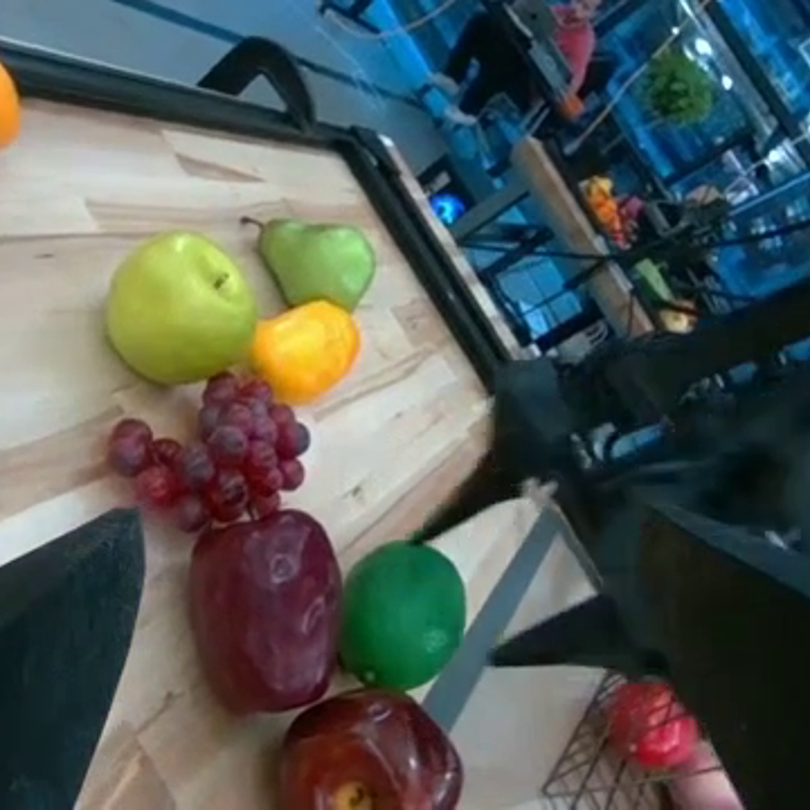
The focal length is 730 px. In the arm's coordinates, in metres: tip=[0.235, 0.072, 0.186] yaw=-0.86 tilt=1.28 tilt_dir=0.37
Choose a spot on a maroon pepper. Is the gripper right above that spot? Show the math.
Maroon pepper: at (266, 608)
Spot straight below the gripper: left of the image
Gap right in the image ≈ 0.108 m
Gap up in the image ≈ 0.089 m
Image right, in the arm's axes = (cos(yaw), sin(yaw)) = (cos(-0.86), sin(-0.86)) = (0.652, -0.758)
Image up, in the arm's axes = (-sin(yaw), cos(yaw)) = (0.758, 0.652)
Move = gap right * image right + gap up * image up = 0.108 * (0.652, -0.758) + 0.089 * (0.758, 0.652) = (0.138, -0.024) m
Target = tip + move = (0.235, 0.072) + (0.138, -0.024) = (0.373, 0.048) m
Distance to move = sqrt(0.138^2 + (-0.024)^2) = 0.140 m
Lined up (within 0.02 m)? 0.140 >= 0.02, so no
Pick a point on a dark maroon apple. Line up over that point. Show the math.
Dark maroon apple: at (370, 754)
Spot straight below the gripper: left of the image
Gap right in the image ≈ 0.161 m
Gap up in the image ≈ 0.042 m
Image right, in the arm's axes = (cos(yaw), sin(yaw)) = (cos(-0.86), sin(-0.86)) = (0.652, -0.758)
Image up, in the arm's axes = (-sin(yaw), cos(yaw)) = (0.758, 0.652)
Move = gap right * image right + gap up * image up = 0.161 * (0.652, -0.758) + 0.042 * (0.758, 0.652) = (0.137, -0.095) m
Target = tip + move = (0.235, 0.072) + (0.137, -0.095) = (0.372, -0.023) m
Distance to move = sqrt(0.137^2 + (-0.095)^2) = 0.167 m
Lined up before moving (within 0.02 m)? 0.167 >= 0.02, so no
